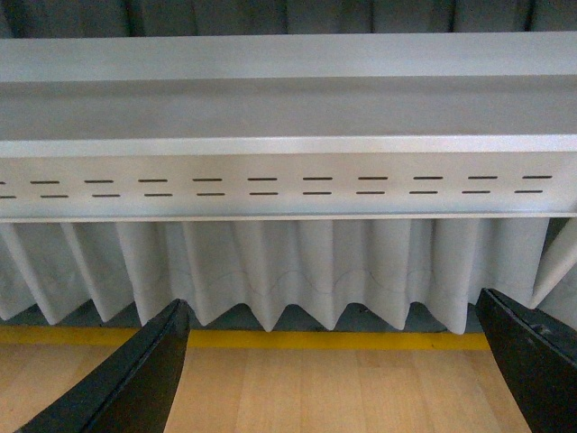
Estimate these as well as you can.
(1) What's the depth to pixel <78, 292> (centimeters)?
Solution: 83.2
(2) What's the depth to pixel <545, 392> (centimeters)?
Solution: 7.6
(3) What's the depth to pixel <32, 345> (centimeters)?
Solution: 83.6
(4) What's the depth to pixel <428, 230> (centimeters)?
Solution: 73.7
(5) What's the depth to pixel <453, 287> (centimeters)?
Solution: 70.2
